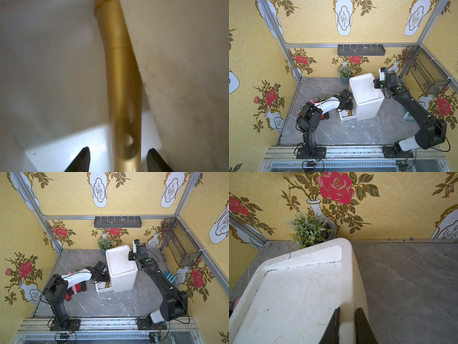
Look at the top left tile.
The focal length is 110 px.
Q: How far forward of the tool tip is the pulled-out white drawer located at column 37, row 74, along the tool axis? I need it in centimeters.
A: That'd be 4.4 cm.
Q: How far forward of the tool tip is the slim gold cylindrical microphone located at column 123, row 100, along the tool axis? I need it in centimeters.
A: That'd be 1.4 cm.
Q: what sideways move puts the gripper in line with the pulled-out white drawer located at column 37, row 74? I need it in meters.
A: 0.082 m left, approximately.
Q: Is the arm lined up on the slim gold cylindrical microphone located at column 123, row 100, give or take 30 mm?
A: No.
